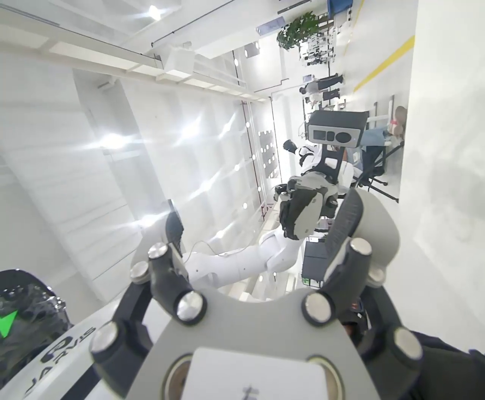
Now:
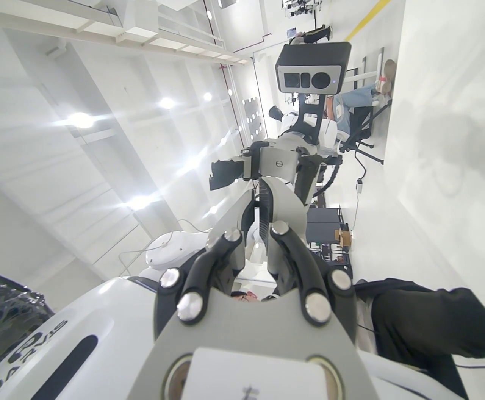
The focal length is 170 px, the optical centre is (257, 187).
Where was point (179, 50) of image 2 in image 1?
[207, 89]
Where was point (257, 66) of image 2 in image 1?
[274, 104]
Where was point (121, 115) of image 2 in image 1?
[148, 139]
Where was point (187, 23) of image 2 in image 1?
[217, 69]
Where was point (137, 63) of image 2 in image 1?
[170, 98]
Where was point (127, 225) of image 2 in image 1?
[133, 242]
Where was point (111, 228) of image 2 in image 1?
[118, 243]
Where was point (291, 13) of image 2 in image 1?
[308, 63]
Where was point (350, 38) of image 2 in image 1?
[361, 86]
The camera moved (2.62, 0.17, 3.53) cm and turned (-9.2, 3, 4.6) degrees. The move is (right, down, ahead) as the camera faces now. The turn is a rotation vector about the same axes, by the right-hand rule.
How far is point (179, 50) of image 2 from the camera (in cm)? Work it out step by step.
Same point in image 1: (207, 89)
Lens distortion: small
With the camera's turn undone = (207, 89) rotated by (9.2, -3, -4.6) degrees = (181, 52)
Parallax in x = 181 - 179 = 2 px, too small to triangulate
Depth by eye: about 516.0 cm
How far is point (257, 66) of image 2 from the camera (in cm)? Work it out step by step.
Same point in image 1: (274, 104)
Lens distortion: small
With the camera's turn undone = (274, 104) rotated by (9.2, -3, -4.6) degrees = (258, 66)
Parallax in x = 258 - 257 = 1 px, too small to triangulate
Depth by eye: about 616.2 cm
